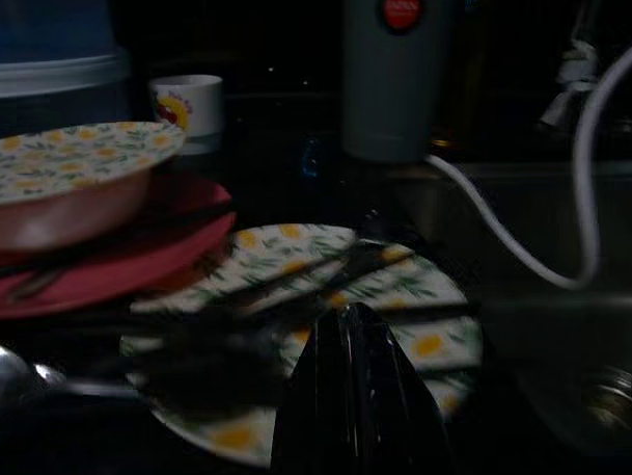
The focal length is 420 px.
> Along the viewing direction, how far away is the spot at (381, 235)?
roughly 12.6 in
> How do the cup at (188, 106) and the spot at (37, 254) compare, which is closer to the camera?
the spot at (37, 254)
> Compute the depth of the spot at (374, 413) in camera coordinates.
roughly 2.7 in
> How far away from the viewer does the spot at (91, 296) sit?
roughly 9.4 in
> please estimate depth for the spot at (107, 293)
roughly 9.5 in
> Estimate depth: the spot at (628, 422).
roughly 18.9 in
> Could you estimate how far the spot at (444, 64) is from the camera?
roughly 17.5 in
